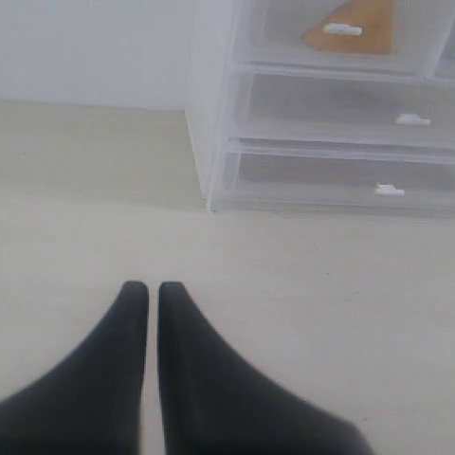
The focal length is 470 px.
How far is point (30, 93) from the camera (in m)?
0.647
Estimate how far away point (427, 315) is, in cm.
38.2
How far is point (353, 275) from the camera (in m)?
0.415
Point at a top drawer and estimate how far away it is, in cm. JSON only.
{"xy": [386, 37], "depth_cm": 39.4}
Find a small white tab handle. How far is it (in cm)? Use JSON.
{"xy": [334, 28], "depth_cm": 38.5}
